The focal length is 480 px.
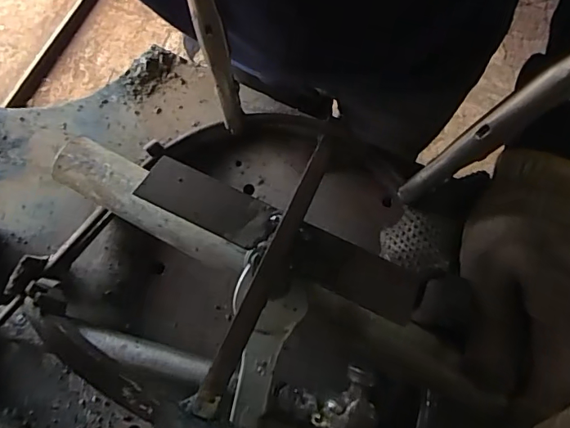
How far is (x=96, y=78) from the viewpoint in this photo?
49.00 inches

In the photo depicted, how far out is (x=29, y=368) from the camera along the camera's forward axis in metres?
0.32

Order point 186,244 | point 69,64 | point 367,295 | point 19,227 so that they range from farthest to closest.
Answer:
point 69,64
point 19,227
point 186,244
point 367,295

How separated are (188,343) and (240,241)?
0.12m

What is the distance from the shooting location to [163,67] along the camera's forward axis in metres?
0.35

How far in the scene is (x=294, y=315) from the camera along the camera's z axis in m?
0.26

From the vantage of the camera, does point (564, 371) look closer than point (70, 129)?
Yes

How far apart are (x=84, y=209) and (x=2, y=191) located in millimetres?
58

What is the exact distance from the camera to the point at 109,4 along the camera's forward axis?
4.204 feet

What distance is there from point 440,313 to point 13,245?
27.4cm

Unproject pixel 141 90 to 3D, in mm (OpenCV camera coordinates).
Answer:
(-107, -93, 344)

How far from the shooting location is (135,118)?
0.34 metres

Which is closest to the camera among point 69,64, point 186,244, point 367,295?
point 367,295

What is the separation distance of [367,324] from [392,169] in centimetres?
11.2

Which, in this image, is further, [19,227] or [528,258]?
[19,227]

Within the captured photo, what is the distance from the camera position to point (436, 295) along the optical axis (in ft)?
0.90

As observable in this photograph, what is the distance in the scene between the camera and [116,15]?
4.192 ft

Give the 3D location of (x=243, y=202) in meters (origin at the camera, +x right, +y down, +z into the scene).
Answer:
(-0.021, -0.008, 0.240)

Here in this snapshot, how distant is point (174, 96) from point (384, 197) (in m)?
0.17

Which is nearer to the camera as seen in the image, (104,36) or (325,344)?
(325,344)

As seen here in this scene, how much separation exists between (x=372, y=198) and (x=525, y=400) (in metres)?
0.14

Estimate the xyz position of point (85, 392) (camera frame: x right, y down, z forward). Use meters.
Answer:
(-0.123, 0.106, 0.319)

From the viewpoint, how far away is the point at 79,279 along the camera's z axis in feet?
1.07
